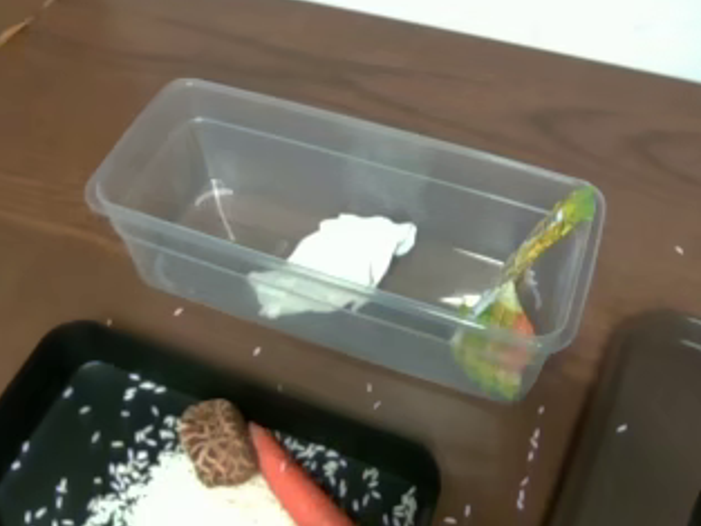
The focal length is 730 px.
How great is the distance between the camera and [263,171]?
57.0cm

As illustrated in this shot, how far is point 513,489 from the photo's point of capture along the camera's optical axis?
17.59 inches

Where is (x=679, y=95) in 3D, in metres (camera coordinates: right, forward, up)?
(0.299, 0.659, 0.153)

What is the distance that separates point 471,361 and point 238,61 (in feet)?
1.305

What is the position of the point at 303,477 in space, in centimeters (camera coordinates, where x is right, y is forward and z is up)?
(-2.8, 43.1, -12.8)

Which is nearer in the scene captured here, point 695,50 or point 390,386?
point 390,386

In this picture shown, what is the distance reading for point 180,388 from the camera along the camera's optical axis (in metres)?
0.484

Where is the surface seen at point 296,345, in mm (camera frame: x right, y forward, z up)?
(-38, 509, -58)

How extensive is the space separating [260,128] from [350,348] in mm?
176

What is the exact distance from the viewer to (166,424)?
470mm

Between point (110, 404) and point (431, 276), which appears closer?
point (110, 404)

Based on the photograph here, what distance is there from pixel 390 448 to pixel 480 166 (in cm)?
19.4

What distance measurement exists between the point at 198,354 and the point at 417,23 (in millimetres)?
412

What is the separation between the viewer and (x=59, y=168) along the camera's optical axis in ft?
2.023

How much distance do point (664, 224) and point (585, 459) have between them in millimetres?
216

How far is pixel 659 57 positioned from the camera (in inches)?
26.16

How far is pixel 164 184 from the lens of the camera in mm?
547

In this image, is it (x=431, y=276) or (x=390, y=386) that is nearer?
(x=390, y=386)

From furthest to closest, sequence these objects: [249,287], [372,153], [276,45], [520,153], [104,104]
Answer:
[276,45] > [104,104] > [520,153] > [372,153] > [249,287]

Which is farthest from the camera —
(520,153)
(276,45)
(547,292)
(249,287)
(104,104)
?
(276,45)

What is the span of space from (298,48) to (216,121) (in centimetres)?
19.8

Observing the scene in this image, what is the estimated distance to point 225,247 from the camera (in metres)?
0.438

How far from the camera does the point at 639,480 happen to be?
448mm
